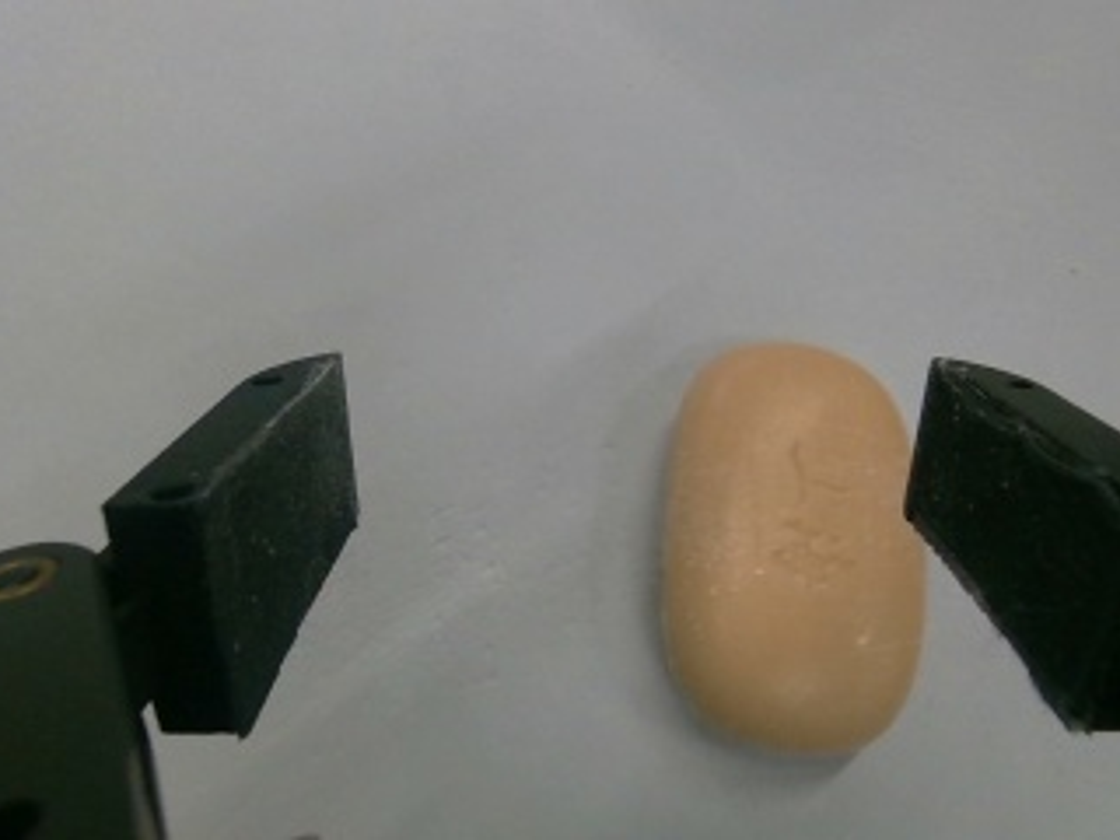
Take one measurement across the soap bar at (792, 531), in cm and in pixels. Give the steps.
True size ≈ 9.0 cm
Edges: (792, 344), (792, 750)
Size in pixels = 750 - 344 = 406 px
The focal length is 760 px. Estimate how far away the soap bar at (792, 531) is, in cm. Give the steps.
Depth = focal length · true size / size in pixels = 760 · 9.0 / 406 = 16.8 cm
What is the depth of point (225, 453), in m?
0.076
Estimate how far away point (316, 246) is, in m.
0.202
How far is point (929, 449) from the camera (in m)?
0.102
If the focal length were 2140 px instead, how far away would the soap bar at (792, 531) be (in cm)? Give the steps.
Depth = focal length · true size / size in pixels = 2140 · 9.0 / 406 = 47.4 cm
